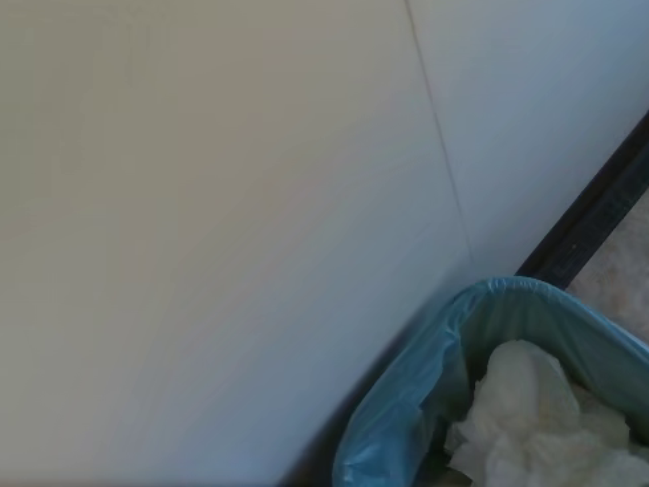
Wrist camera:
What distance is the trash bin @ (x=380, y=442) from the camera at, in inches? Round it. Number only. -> 26
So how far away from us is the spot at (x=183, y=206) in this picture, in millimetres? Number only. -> 309
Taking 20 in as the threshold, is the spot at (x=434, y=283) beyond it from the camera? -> Yes.
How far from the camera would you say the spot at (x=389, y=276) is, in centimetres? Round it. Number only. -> 55
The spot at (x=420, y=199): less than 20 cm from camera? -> No.
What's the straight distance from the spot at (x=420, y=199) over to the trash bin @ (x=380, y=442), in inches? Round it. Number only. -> 10
